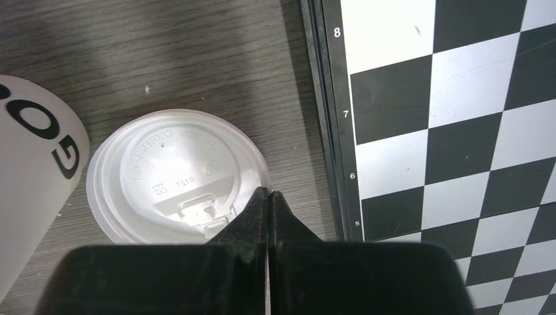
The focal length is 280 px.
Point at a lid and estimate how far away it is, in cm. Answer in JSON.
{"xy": [176, 173], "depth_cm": 15.1}
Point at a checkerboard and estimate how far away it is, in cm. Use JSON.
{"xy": [450, 59], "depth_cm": 11.9}
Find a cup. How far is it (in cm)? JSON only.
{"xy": [45, 140], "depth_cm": 11.4}
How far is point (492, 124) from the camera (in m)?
0.137
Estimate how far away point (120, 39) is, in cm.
12.4
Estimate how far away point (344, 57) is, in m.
0.116
